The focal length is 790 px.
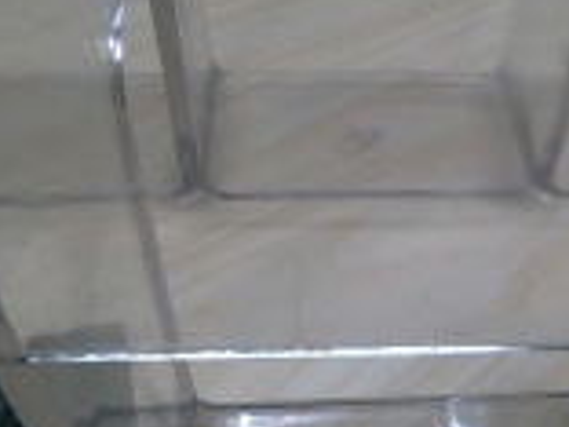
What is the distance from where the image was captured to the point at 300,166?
0.20m

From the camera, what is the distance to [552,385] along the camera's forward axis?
14.9cm

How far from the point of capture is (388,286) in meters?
0.17

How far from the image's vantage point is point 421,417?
0.14 meters

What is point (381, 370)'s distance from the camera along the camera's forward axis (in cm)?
15.5

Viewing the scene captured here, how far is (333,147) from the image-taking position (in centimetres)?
20.4

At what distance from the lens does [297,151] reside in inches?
8.01

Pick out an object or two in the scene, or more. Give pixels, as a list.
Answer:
- organizer [381,228]

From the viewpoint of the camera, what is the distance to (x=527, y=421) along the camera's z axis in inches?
5.51
